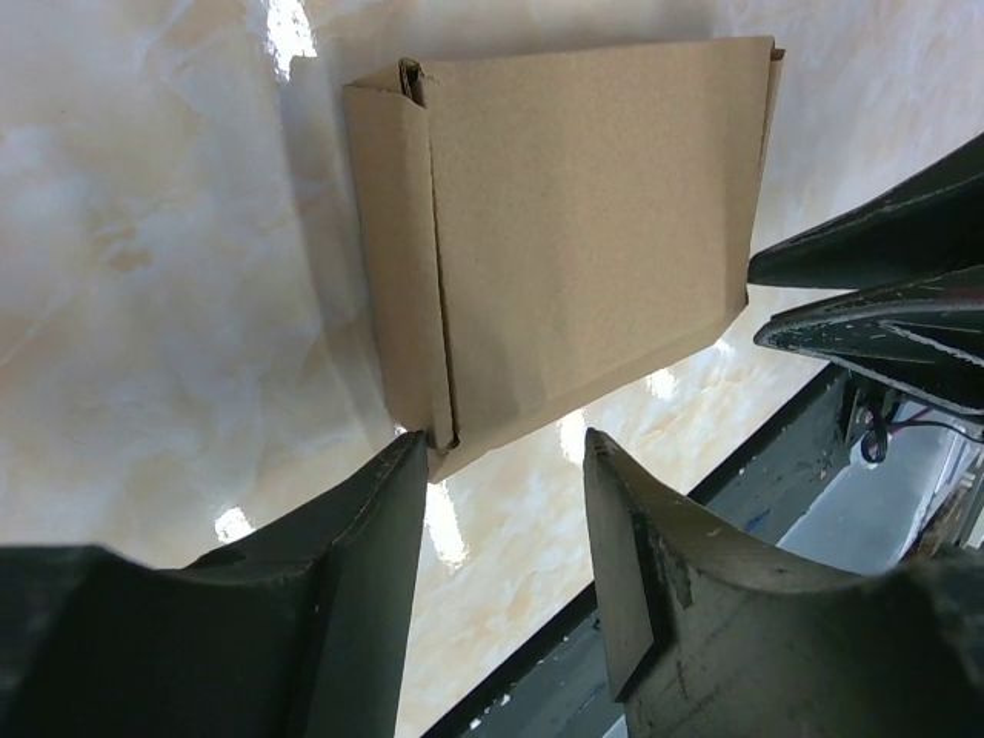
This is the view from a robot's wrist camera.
How wide does the hand have to open to take the plain brown cardboard box? about 88 millimetres
Estimate depth: the plain brown cardboard box. about 140 millimetres
